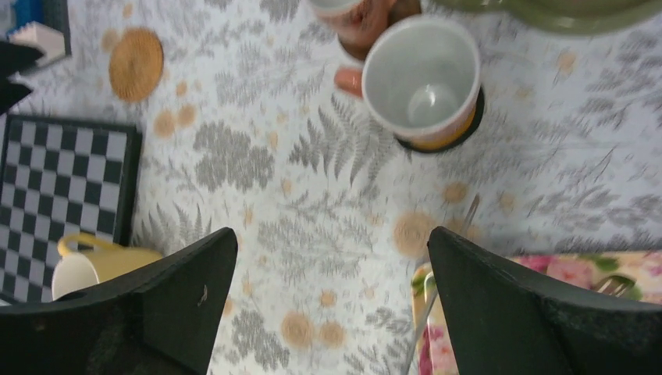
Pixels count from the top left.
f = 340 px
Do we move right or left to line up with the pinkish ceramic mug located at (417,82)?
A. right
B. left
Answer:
A
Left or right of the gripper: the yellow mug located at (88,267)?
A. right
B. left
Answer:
B
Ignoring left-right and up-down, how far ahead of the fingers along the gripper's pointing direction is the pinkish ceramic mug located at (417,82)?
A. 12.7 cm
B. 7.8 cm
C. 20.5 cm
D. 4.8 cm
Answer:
C
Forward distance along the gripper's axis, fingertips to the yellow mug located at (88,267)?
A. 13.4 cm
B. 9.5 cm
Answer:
B
